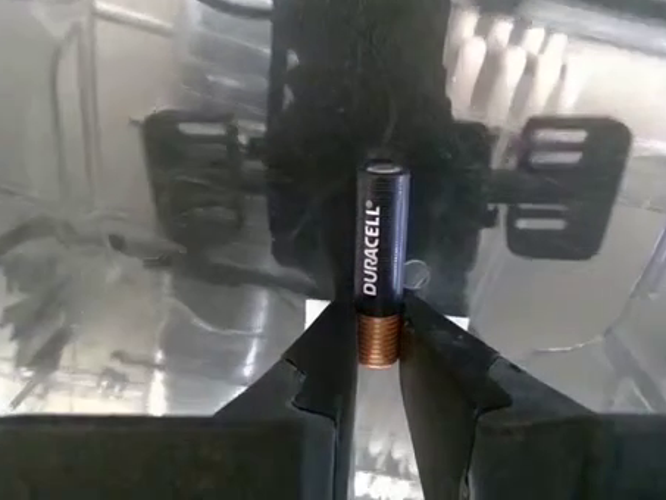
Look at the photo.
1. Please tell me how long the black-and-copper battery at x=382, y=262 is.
4.3 cm
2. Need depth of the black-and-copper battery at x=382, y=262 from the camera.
9.3 cm
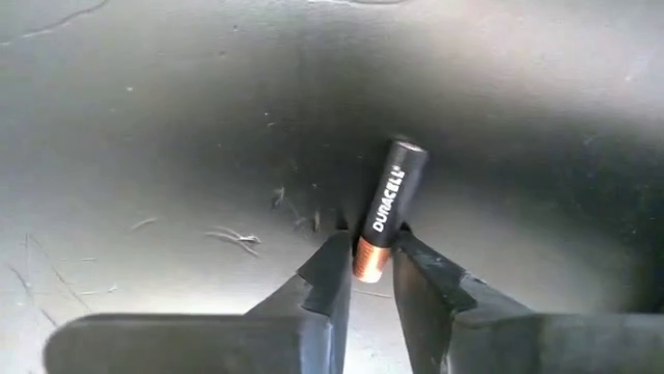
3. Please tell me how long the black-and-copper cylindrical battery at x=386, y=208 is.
4.4 cm
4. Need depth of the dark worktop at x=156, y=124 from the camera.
8.9 cm
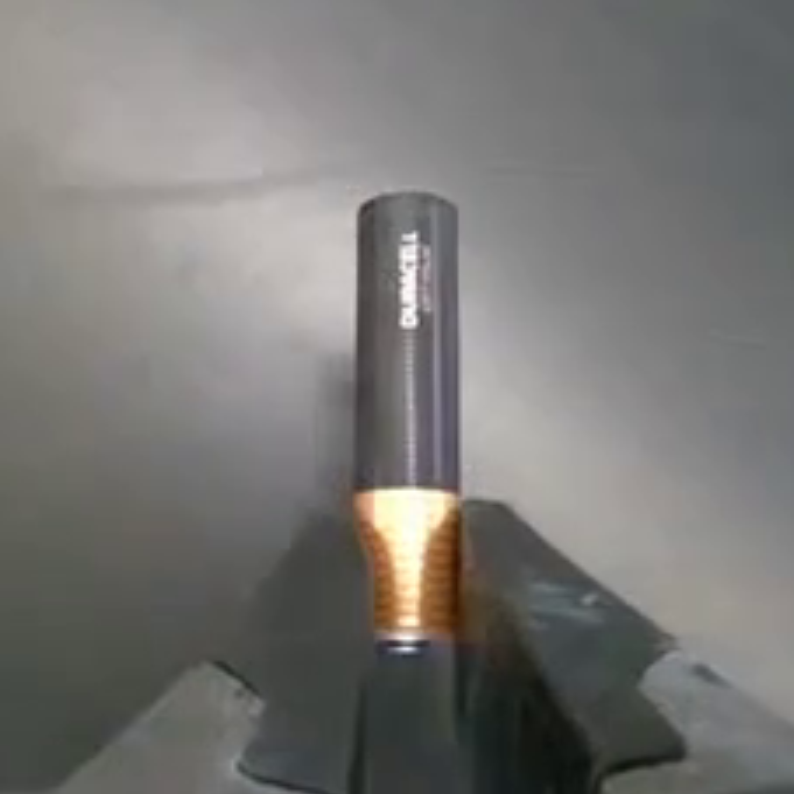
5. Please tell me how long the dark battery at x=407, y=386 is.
2.6 cm
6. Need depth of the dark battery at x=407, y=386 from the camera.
9.8 cm
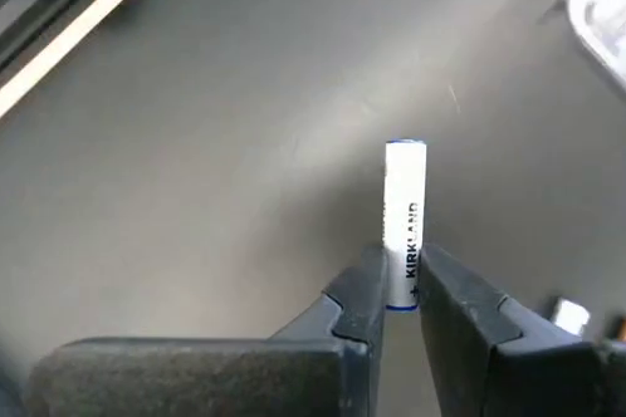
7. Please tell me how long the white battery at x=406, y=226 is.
4.1 cm
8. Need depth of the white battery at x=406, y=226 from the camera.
9.8 cm
